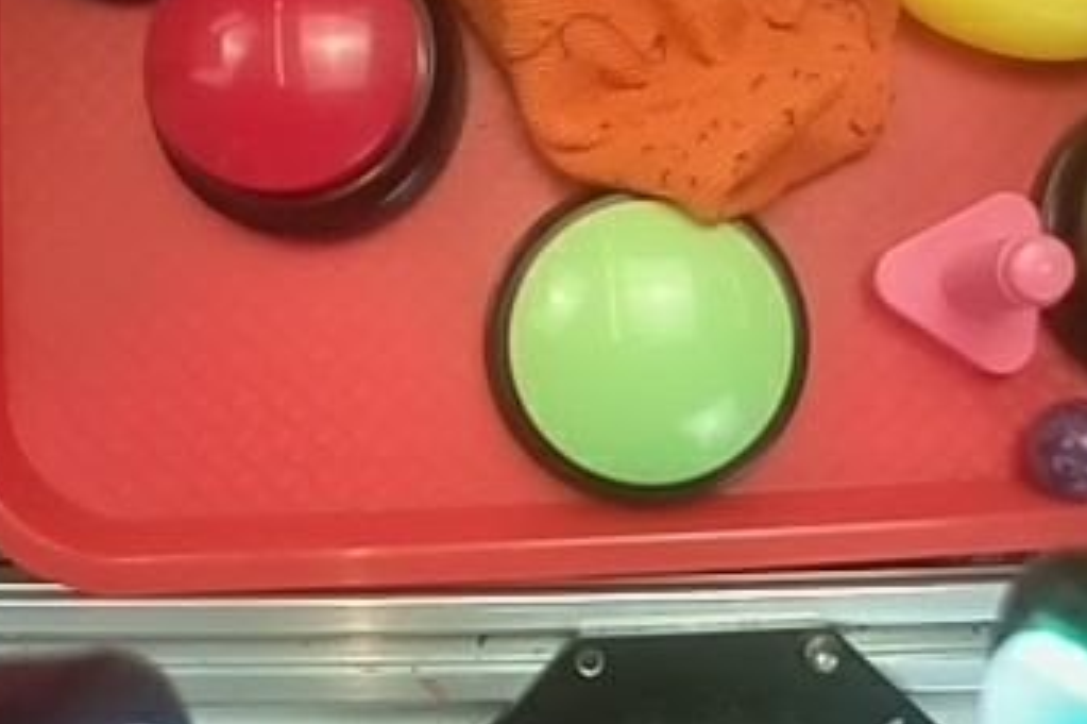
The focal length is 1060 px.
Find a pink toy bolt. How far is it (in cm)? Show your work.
Location: (983, 279)
Endpoints: (933, 341), (1029, 202)
Size in the image = sqrt((1029 - 933)**2 + (341 - 202)**2) = 169 px
Actual size ~ 4.6 cm
Depth = focal length * actual size / size in the image = 1060 * 4.6 / 169 = 28.9 cm
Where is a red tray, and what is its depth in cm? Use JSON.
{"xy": [285, 489], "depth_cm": 28.7}
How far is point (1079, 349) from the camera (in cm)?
29.0
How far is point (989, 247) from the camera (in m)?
0.263
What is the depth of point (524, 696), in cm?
26.6
